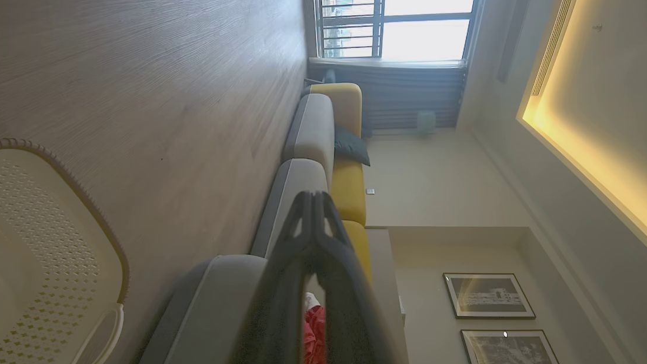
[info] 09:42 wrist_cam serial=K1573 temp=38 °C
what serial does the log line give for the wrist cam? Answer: the serial in the log is K1573.
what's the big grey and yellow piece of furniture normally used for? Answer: it's normally used for sitting or lounging on.
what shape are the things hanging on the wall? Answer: they're rectangular.
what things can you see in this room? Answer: there's a sofa with a cushion, a plastic basket, a window with a curtain, two framed pictures and a lit ceiling.
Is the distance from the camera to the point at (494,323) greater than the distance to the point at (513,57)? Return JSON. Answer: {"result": false}
